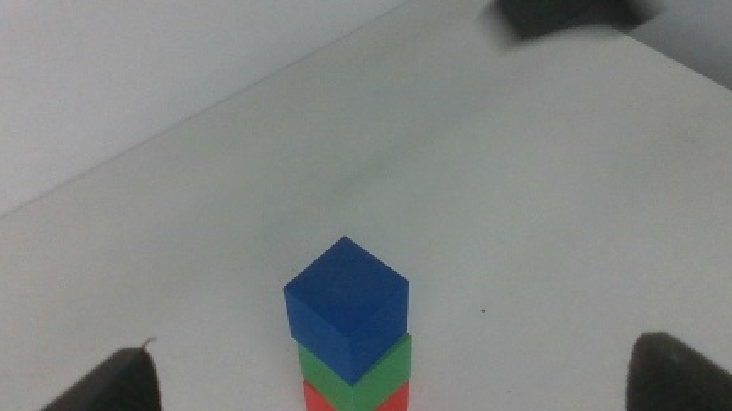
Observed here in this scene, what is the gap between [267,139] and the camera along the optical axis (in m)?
0.747

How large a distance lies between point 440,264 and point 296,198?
5.88 inches

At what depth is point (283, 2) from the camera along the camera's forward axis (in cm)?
76.3

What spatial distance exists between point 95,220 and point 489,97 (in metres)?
0.393

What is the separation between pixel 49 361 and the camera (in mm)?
581

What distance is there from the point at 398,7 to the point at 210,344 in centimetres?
46.8

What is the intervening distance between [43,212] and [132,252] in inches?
3.91

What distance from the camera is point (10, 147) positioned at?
0.645m

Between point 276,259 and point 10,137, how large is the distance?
24.2 cm

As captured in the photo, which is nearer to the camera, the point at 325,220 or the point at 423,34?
the point at 325,220

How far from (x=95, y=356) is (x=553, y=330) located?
0.349 meters

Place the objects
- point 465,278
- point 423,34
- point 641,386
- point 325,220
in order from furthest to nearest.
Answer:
point 423,34
point 325,220
point 465,278
point 641,386

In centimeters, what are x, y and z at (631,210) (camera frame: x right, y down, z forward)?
(22.9, 0.4, 66.3)

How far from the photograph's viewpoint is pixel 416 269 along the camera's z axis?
62.9cm

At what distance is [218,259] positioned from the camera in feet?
2.120

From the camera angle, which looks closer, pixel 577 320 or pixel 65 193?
pixel 577 320

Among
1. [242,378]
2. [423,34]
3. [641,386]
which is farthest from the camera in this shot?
[423,34]

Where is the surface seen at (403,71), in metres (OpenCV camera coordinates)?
(0.039, -0.140, 0.803)

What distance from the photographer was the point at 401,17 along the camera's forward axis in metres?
0.865

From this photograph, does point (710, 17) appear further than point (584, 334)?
Yes

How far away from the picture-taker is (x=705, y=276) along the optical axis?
2.020 feet

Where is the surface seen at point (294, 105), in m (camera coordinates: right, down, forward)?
(-0.072, -0.102, 0.778)

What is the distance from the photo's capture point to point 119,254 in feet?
2.131
